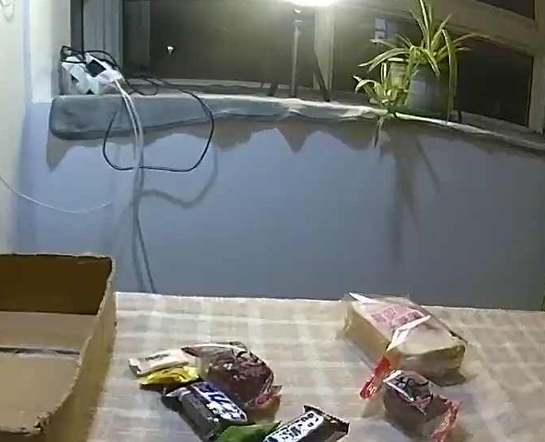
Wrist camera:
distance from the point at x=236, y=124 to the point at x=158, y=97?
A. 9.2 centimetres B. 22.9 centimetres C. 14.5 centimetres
C
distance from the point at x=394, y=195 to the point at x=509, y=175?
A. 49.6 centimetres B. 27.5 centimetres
B
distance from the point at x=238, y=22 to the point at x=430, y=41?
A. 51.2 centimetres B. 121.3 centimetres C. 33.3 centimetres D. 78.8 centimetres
D
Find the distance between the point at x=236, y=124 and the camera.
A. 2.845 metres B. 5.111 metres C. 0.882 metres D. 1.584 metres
C
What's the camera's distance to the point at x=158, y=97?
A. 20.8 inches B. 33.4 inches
B
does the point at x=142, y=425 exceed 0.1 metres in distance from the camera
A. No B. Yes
B
